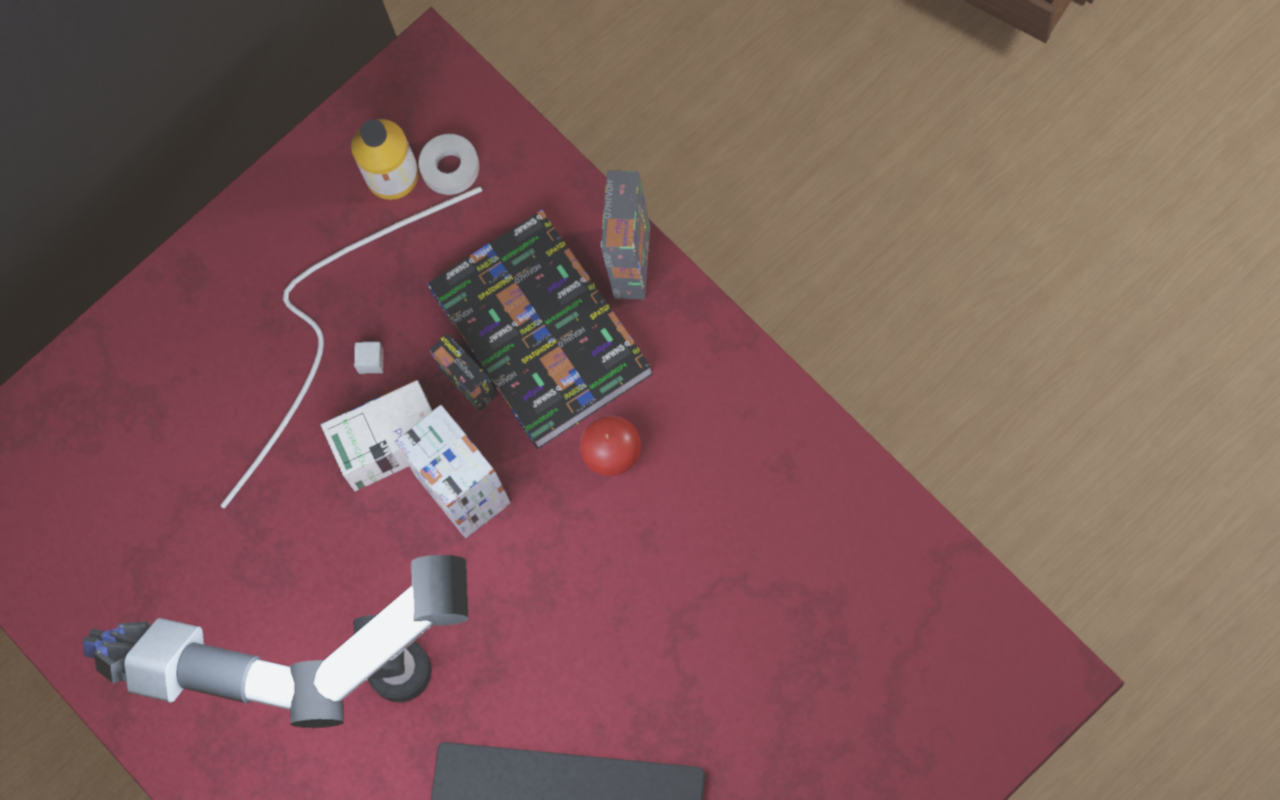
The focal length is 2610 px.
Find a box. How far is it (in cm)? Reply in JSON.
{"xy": [453, 471], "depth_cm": 288.6}
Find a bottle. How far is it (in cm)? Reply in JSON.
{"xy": [385, 158], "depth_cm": 305.3}
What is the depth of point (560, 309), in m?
3.06
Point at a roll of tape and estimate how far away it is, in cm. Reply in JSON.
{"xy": [442, 150], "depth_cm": 314.5}
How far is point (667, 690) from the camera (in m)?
2.96
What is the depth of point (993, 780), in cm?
290.0
